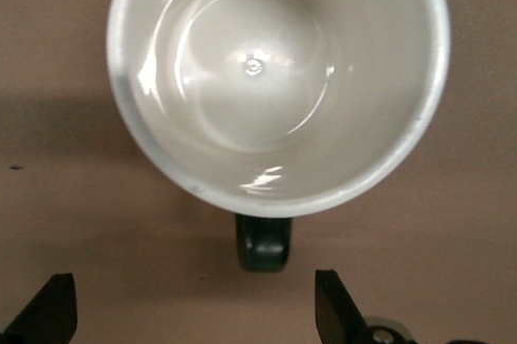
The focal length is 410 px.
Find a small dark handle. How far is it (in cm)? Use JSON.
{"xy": [262, 240], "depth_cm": 14.8}
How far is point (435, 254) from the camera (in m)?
0.20
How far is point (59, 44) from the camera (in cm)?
19.8
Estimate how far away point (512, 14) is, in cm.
19.5
